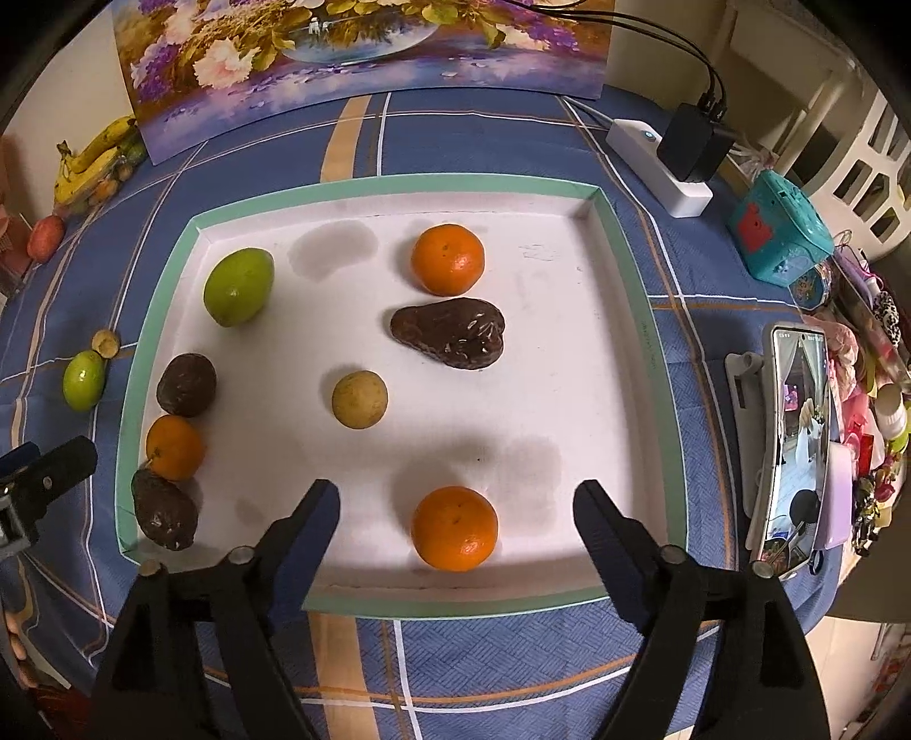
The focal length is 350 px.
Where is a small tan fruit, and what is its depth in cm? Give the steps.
Pixel: (360, 399)
Endpoints: (360, 370), (360, 429)
Apparent size = 429 - 370 = 59 px
Physical size ≈ 2.6 cm
Depth = focal length · physical size / apparent size = 350 · 2.6 / 59 = 15.4 cm
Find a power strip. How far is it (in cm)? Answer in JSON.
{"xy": [660, 165], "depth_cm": 21.4}
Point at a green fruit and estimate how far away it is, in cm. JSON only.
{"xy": [238, 286], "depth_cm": 15.7}
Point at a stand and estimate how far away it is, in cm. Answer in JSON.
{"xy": [748, 403], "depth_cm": 17.2}
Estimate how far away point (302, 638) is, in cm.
13.0
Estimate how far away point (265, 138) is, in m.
0.251
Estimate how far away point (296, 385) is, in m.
0.171
